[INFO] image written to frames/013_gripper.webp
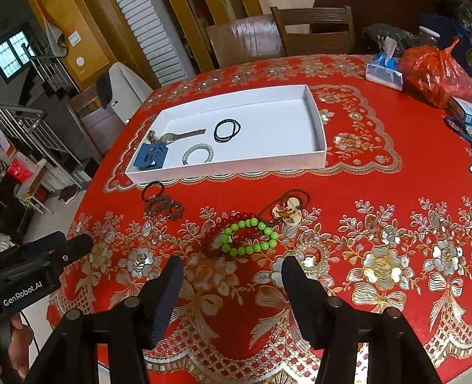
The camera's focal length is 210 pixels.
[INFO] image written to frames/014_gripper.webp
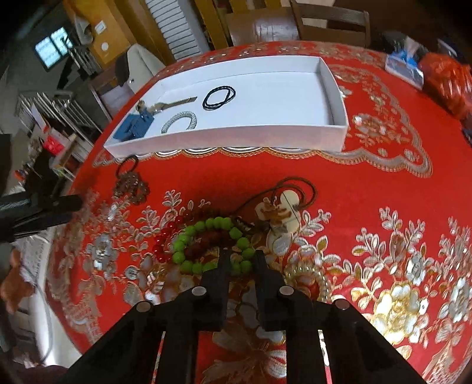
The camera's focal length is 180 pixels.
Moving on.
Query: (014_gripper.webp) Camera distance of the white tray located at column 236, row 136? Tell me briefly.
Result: Maybe 16.8 centimeters.
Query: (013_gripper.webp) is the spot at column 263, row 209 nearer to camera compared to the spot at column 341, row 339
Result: No
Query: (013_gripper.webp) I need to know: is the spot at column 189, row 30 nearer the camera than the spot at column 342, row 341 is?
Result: No
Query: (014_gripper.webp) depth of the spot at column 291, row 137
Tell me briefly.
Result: Close to 15.3 centimeters.
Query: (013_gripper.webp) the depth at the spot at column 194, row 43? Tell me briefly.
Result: Depth: 93.6 centimeters.
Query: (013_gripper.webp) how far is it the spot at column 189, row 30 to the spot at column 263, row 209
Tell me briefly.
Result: About 111.7 centimeters, straight-line.
